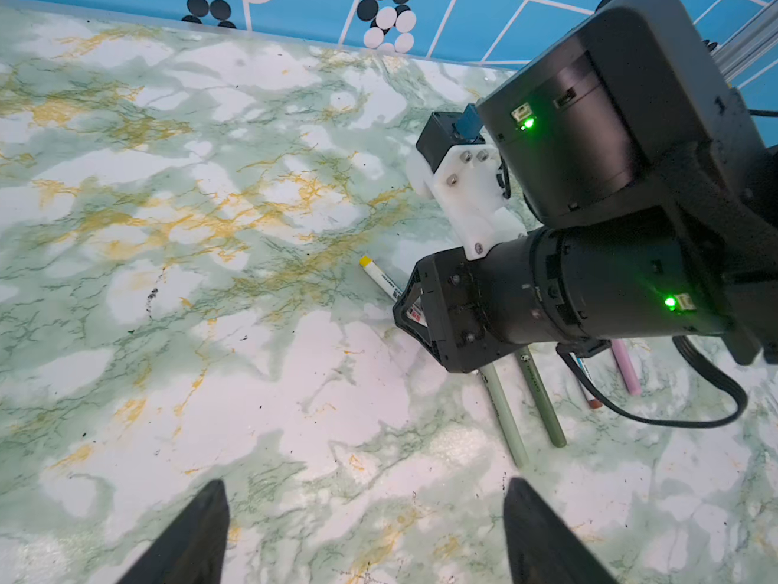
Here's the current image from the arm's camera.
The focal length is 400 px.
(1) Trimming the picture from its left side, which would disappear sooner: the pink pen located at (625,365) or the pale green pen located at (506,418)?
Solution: The pale green pen.
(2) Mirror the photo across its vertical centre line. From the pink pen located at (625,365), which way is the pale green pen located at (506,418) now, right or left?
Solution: Right.
